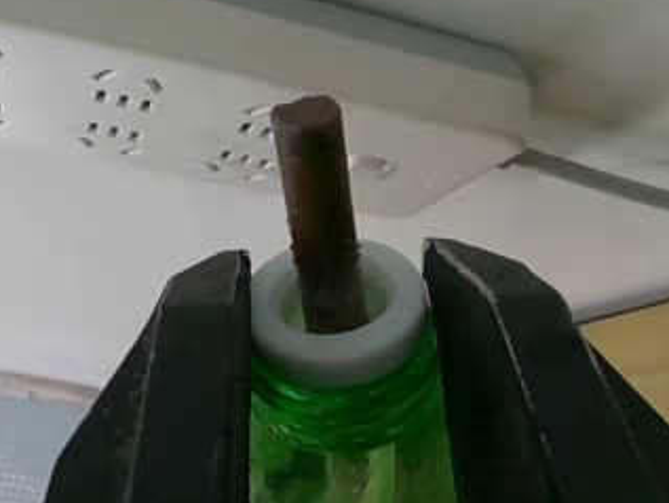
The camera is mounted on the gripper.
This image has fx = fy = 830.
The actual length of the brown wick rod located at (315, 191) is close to 0.026 metres.
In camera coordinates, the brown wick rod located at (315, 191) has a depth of 0.087 metres.
